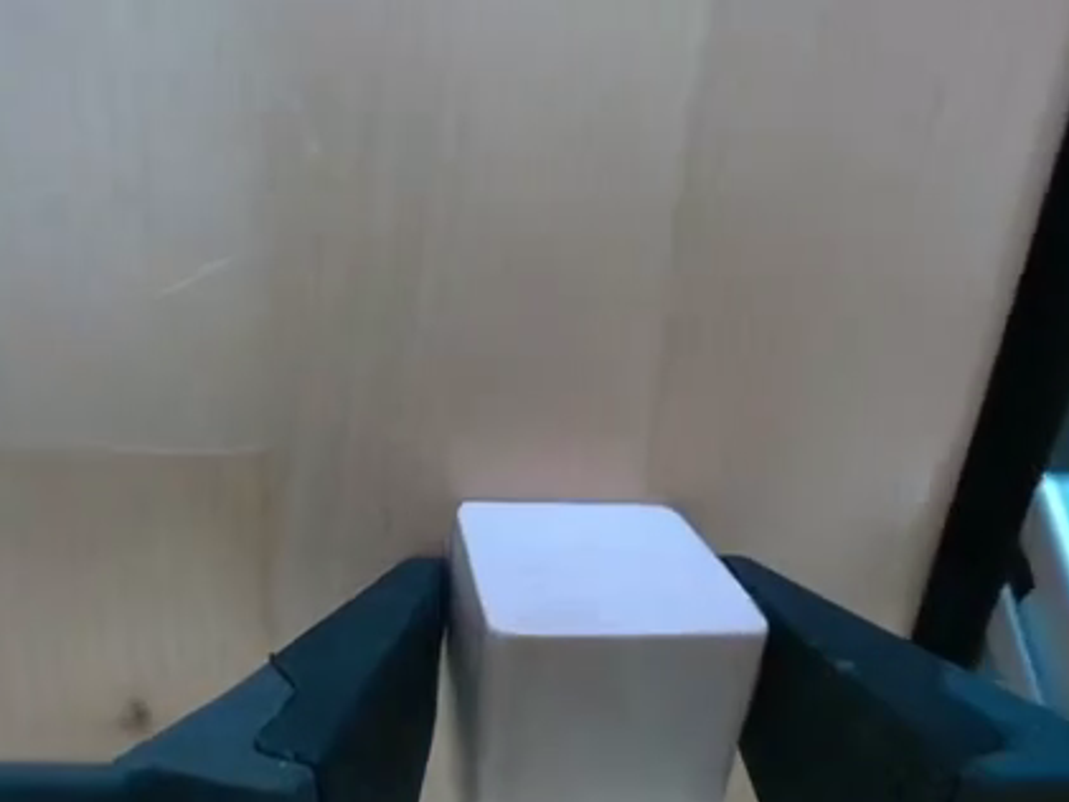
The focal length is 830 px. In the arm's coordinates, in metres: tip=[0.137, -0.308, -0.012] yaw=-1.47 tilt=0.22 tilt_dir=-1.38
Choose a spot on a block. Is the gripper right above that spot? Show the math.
Block: at (605, 623)
Spot straight below the gripper: (560, 597)
Offset right in the image ≈ -0.003 m
Offset up in the image ≈ 0.010 m (as if seen from straight overhead; perspective puts the point's pixel below the landing spot)
Image right, in the arm's axes = (cos(yaw), sin(yaw)) = (cos(-1.47), sin(-1.47)) = (0.101, -0.995)
Image up, in the arm's axes = (-sin(yaw), cos(yaw)) = (0.995, 0.101)
Move = offset right · image right + offset up · image up = -0.003 · (0.101, -0.995) + 0.010 · (0.995, 0.101) = (0.010, 0.004) m
Target = tip + move = (0.137, -0.308) + (0.010, 0.004) = (0.147, -0.304) m
Distance to move = √(0.010² + 0.004²) = 0.011 m
Lined up (within 0.02 m)? 0.011 < 0.02, so yes
